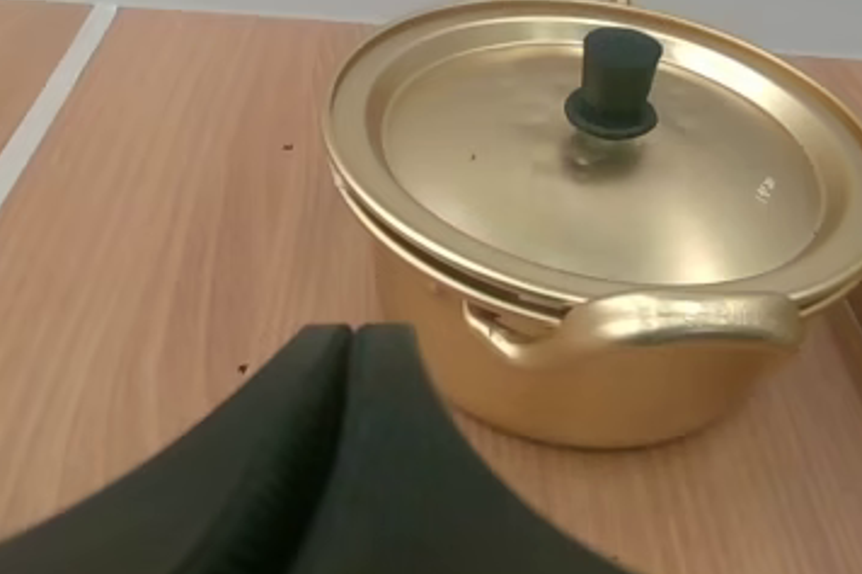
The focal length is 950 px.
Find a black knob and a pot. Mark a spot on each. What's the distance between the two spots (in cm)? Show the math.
Black knob: at (616, 81), depth ≈ 27.1 cm
Pot: at (611, 219), depth ≈ 25.4 cm
Gap across the image ≈ 3.9 cm
Depth gap = 27.1 - 25.4 = 1.7 cm
Total distance = √(gap across the image² + depth gap²) = √(3.9² + 1.7²) = 4.3 cm
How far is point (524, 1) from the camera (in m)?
0.349
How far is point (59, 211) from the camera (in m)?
0.344
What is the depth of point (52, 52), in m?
0.438
